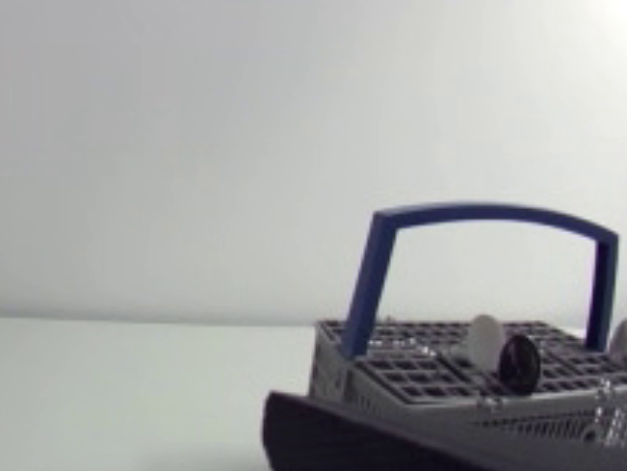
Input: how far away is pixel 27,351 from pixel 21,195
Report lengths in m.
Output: 0.202m
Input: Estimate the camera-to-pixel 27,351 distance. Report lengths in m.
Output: 0.621m
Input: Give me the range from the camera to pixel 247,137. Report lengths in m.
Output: 0.802m
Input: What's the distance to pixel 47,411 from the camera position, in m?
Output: 0.504m
